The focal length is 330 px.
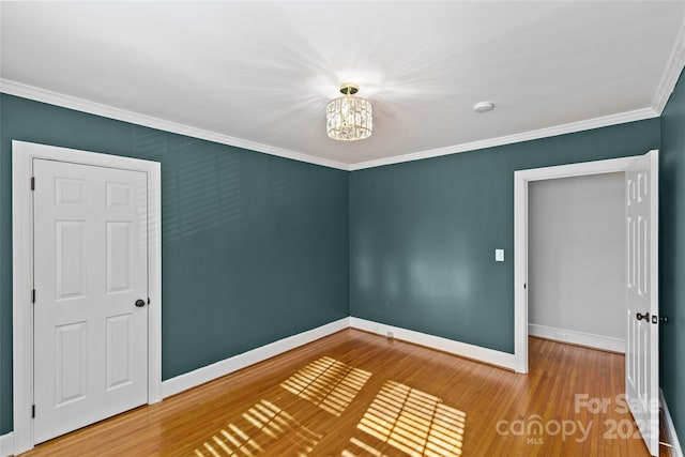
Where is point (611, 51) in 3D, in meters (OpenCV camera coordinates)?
(1.61, -1.05, 1.97)

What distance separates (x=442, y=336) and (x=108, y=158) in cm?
412

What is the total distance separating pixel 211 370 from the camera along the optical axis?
137 inches

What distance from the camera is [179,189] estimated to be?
326cm

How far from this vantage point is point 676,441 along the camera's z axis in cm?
216

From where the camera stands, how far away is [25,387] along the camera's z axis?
93.1 inches

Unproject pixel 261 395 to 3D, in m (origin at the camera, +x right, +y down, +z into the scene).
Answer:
(-0.78, 1.61, 3.17)

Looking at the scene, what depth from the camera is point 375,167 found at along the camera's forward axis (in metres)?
4.94

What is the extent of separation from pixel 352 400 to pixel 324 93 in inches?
106

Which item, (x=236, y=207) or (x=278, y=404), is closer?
(x=278, y=404)

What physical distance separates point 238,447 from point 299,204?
9.27ft

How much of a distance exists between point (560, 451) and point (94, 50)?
4032mm

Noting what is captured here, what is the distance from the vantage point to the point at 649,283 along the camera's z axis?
7.59ft

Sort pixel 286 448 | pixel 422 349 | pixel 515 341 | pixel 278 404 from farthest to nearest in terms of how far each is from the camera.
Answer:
pixel 422 349 > pixel 515 341 > pixel 278 404 > pixel 286 448

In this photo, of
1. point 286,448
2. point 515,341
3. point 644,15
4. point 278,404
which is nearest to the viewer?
point 644,15

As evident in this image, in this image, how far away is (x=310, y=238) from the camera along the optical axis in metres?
4.63

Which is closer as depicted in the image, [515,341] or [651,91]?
[651,91]

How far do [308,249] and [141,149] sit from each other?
2.33 metres

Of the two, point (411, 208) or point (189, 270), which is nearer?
point (189, 270)

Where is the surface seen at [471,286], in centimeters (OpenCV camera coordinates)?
(158, 71, 404)

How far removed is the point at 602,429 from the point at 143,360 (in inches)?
153

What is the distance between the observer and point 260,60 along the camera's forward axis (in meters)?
2.02

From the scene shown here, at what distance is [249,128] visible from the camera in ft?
11.1
